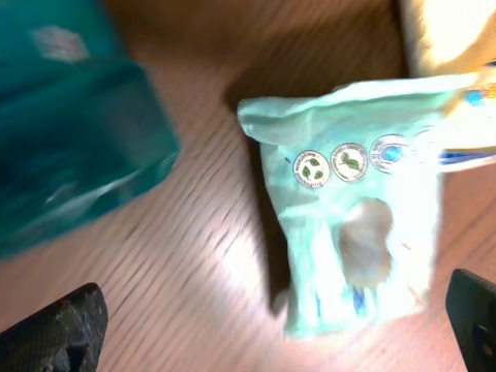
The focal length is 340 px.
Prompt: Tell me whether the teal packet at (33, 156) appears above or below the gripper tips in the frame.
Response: above

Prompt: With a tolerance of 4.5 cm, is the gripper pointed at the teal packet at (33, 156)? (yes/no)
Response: no

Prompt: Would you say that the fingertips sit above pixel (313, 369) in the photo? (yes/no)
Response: yes

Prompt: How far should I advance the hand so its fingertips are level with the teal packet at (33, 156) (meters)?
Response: approx. 0.010 m

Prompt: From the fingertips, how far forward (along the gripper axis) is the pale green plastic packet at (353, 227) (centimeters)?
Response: approx. 4.6 cm

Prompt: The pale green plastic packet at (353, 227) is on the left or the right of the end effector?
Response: right

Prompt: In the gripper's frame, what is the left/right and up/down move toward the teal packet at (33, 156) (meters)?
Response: left by 0.062 m / up by 0.041 m

